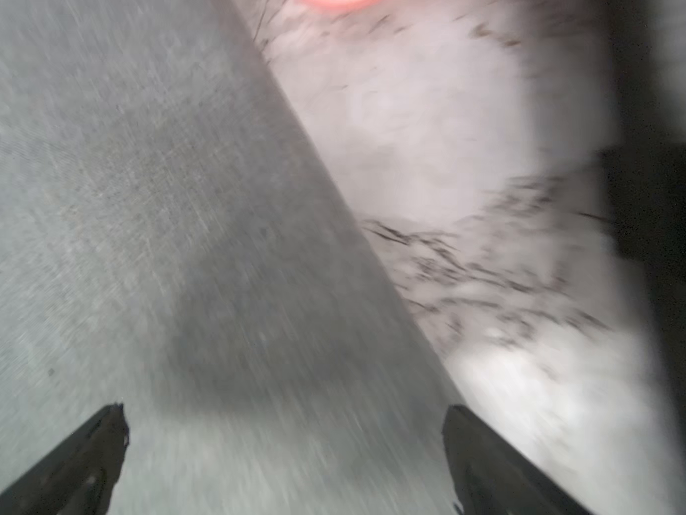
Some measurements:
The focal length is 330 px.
**What's the camera's distance to the spot at pixel [680, 132]?**
About 0.114 metres

**Estimate how far from the lens the spot at pixel [5, 408] is.**
About 0.107 metres

**Need the closer of the spot at pixel [525, 317] and the spot at pixel [100, 75] to the camera.**
The spot at pixel [100, 75]

**From this vantage point, how far off is the spot at pixel [579, 298]?**
About 0.147 metres

